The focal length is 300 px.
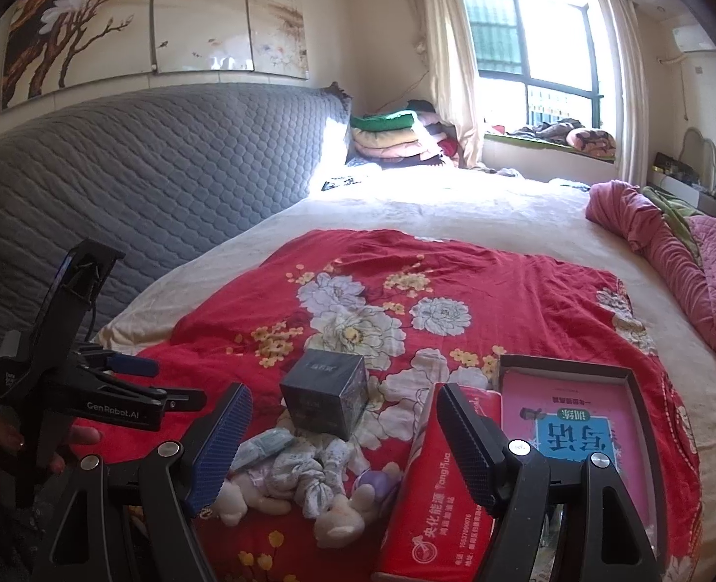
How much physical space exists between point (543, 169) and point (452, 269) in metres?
2.56

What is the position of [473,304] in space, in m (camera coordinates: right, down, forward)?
(0.207, 0.022, 0.513)

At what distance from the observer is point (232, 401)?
0.316 ft

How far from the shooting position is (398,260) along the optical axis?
651 mm

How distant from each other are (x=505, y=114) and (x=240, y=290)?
349.5 cm

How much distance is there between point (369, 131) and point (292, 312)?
1702mm

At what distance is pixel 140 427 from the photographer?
130 mm

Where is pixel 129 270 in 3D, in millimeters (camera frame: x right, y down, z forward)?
(-573, -60, 602)

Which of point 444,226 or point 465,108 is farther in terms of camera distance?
point 465,108

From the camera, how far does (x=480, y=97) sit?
2.13m

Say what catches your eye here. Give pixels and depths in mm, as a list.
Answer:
- grey quilted headboard (157,182): 667 mm
- bunched floral cloth (313,465): 246 mm

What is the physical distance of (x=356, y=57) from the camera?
2224 millimetres

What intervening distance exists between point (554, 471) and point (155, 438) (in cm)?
42.0

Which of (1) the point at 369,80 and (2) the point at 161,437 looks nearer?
(2) the point at 161,437

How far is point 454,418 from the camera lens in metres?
0.10

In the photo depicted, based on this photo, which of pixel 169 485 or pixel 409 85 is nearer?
pixel 169 485

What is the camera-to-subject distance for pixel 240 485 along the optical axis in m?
0.23

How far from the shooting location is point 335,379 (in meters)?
0.31
